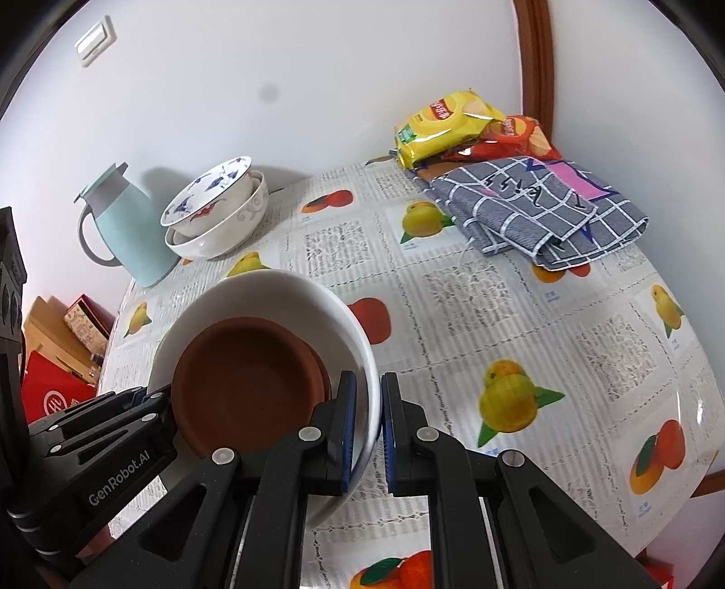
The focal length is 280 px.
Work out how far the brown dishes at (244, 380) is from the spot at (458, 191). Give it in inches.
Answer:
11.2 in.
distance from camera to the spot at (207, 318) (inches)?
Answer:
5.2 in.
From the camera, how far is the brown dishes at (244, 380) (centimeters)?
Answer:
12.4 cm.
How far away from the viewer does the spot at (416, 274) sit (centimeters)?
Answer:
29.3 cm.
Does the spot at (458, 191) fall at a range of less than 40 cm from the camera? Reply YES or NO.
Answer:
YES.
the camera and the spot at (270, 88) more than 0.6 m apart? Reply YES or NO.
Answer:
NO.
